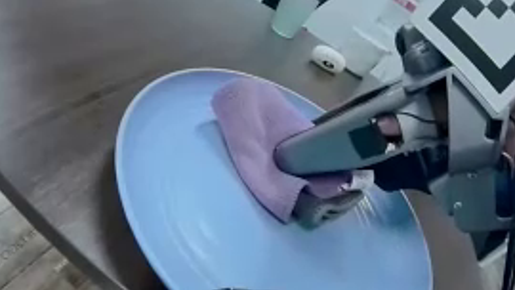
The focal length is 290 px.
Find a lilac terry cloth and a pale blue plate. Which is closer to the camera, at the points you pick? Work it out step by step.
Lilac terry cloth: at (256, 117), depth: about 21.4 cm
Pale blue plate: at (206, 237), depth: about 17.0 cm
Comparison: 17.0 < 21.4
Answer: pale blue plate
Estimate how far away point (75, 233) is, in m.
0.142
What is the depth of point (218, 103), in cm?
22.1
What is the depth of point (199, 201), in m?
0.186
